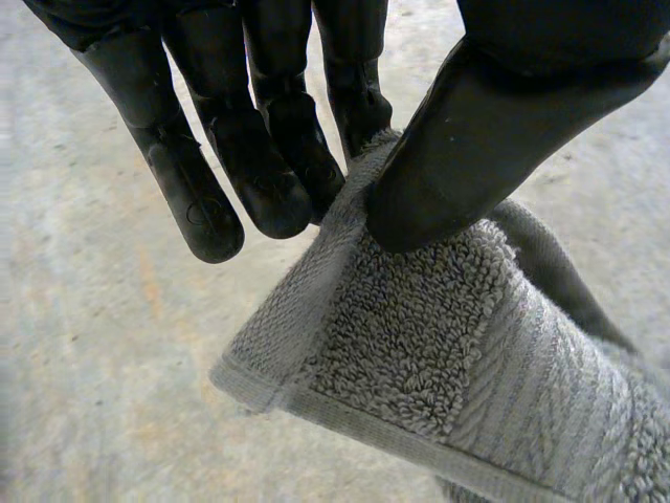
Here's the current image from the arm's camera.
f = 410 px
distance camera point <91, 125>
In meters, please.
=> 0.609 m
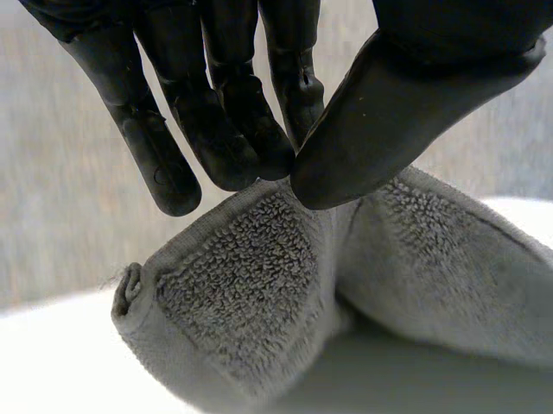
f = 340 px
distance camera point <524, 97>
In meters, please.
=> 0.921 m
